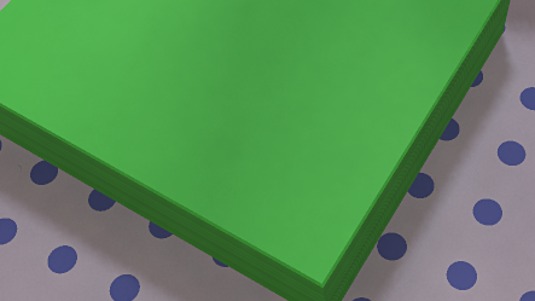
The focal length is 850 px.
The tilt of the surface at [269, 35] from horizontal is 0°.
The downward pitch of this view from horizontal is 61°.
